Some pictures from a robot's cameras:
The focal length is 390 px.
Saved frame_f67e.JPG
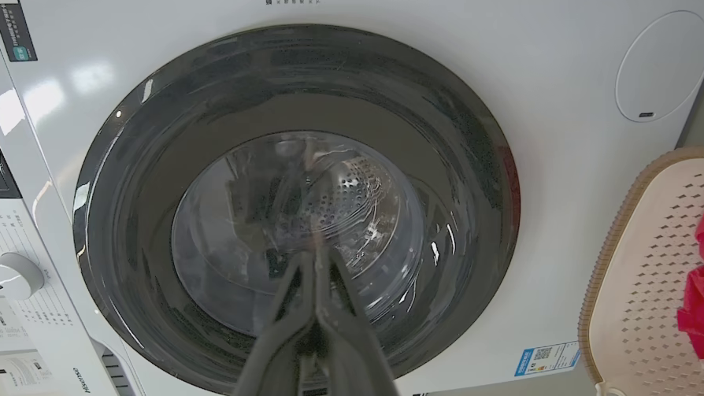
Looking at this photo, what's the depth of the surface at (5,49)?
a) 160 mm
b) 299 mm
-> b) 299 mm
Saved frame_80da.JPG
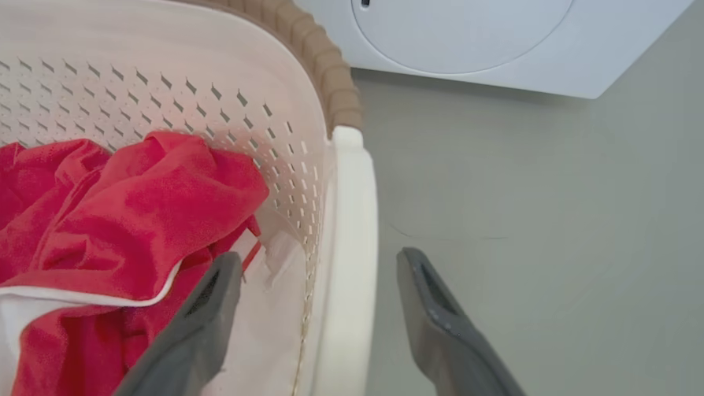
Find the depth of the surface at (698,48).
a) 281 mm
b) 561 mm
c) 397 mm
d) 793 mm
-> a) 281 mm
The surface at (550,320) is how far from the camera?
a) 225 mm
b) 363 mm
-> a) 225 mm
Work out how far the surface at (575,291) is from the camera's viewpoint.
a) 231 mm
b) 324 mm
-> a) 231 mm
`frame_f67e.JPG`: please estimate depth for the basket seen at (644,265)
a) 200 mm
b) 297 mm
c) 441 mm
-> c) 441 mm
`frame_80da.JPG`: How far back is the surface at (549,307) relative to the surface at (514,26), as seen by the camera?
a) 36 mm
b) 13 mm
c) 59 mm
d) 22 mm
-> a) 36 mm
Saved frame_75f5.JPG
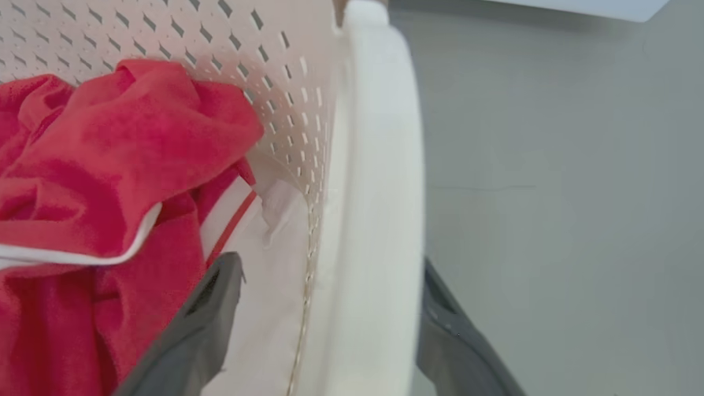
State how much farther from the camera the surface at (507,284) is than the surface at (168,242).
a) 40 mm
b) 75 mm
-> b) 75 mm
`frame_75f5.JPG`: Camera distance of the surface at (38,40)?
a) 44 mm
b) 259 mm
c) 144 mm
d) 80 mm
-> c) 144 mm
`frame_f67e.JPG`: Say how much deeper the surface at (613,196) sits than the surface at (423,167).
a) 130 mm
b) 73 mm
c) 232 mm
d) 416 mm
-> b) 73 mm
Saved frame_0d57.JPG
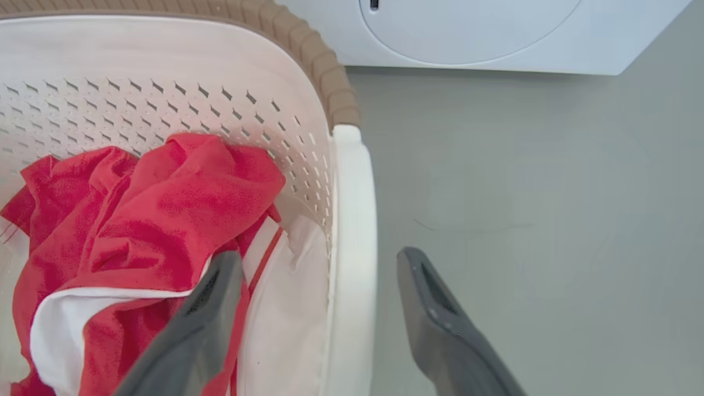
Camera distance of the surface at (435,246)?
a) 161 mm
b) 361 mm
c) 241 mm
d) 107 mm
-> c) 241 mm
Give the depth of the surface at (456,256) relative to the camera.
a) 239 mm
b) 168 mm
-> a) 239 mm
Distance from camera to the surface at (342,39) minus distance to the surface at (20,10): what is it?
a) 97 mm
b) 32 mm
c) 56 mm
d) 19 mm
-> a) 97 mm
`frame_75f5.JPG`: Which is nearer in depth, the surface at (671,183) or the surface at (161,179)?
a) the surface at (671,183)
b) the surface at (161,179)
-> b) the surface at (161,179)
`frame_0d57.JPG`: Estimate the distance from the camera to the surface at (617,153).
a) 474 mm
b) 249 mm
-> b) 249 mm
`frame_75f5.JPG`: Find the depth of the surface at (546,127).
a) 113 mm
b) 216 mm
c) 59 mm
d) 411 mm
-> b) 216 mm
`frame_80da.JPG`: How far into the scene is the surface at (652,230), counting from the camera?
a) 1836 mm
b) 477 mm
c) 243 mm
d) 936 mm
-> c) 243 mm
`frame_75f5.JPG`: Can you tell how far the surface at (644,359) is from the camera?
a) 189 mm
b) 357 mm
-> a) 189 mm
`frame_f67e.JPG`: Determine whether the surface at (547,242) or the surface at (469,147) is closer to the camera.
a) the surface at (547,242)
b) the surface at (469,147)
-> b) the surface at (469,147)
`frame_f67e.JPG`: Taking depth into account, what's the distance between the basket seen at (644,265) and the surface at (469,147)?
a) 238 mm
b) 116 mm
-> a) 238 mm
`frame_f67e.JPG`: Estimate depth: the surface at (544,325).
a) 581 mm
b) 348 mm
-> a) 581 mm
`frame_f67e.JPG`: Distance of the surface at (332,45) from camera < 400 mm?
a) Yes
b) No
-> a) Yes
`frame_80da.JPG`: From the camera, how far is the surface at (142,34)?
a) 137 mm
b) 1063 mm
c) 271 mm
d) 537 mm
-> a) 137 mm
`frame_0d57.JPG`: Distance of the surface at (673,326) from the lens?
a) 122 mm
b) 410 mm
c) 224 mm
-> c) 224 mm
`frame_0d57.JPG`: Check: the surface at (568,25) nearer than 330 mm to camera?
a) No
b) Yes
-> b) Yes
